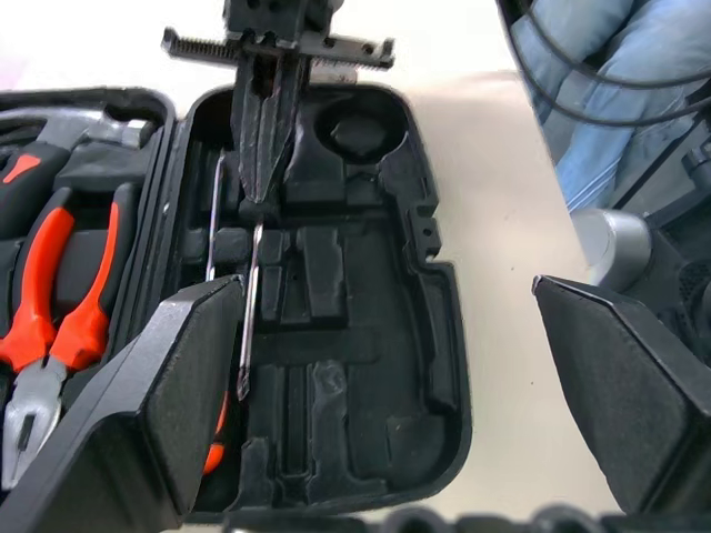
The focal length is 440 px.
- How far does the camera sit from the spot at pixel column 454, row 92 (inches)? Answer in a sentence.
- In camera coordinates, the spot at pixel column 454, row 92 has a depth of 13.1 inches.
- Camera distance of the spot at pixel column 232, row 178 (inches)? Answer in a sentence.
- The camera is separated from the spot at pixel column 232, row 178 by 10.0 inches.
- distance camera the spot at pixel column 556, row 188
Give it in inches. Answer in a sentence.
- The picture puts the spot at pixel column 556, row 188 at a depth of 11.2 inches.
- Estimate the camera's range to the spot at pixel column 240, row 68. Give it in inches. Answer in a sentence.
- The distance between the camera and the spot at pixel column 240, row 68 comes out to 8.4 inches.
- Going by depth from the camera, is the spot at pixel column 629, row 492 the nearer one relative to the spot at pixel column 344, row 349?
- yes
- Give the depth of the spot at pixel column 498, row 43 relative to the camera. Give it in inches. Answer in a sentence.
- The picture puts the spot at pixel column 498, row 43 at a depth of 14.5 inches.
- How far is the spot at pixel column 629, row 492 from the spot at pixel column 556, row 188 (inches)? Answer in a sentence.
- Between the spot at pixel column 629, row 492 and the spot at pixel column 556, row 188, the distance is 9.8 inches.
